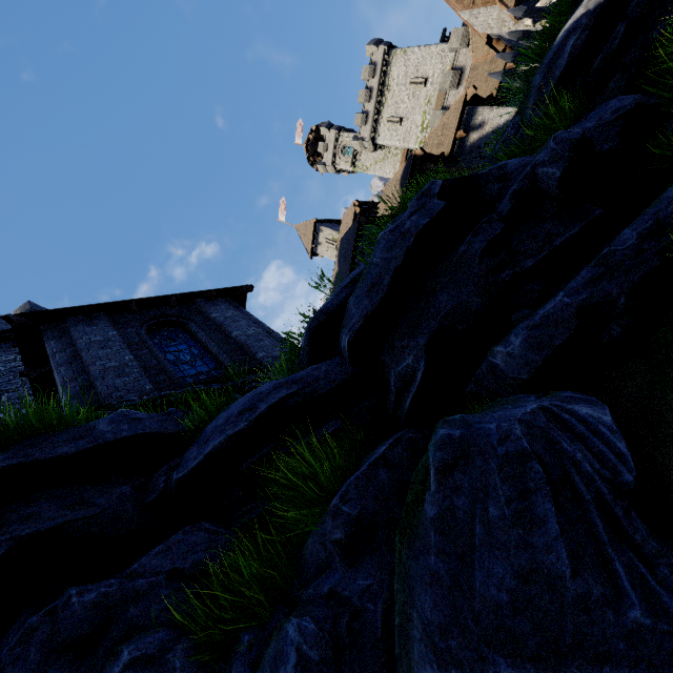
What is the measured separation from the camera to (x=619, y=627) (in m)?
1.54

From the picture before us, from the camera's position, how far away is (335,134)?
169 feet

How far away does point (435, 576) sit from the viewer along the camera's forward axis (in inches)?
83.1

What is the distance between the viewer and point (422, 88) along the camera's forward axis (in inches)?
1512

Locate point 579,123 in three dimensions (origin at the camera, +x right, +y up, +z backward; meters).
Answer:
(4.10, 3.59, -5.67)

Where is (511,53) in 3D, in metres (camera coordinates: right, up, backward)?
(5.02, 8.13, -9.66)

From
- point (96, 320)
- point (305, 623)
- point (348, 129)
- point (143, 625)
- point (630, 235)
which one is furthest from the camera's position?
point (348, 129)

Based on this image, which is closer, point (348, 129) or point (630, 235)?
point (630, 235)

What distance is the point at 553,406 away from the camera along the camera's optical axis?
252 centimetres

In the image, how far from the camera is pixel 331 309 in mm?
5734

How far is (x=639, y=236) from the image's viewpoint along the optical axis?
3.85 metres

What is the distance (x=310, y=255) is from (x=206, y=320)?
26.3 m

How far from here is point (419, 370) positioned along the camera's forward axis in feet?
14.5

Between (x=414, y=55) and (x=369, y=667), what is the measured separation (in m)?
50.3

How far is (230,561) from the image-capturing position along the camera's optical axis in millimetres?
3613

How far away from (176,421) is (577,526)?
5.27 metres

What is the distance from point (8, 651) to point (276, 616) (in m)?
2.63

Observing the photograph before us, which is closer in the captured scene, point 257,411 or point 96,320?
point 257,411

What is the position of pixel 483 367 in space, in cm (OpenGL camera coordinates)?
(189, -40, -433)

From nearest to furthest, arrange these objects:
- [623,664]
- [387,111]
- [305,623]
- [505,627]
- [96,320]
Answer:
[623,664] < [505,627] < [305,623] < [96,320] < [387,111]

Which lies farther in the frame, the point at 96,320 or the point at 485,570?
the point at 96,320

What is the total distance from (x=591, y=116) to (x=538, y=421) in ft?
20.2

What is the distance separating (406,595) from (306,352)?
3942 millimetres
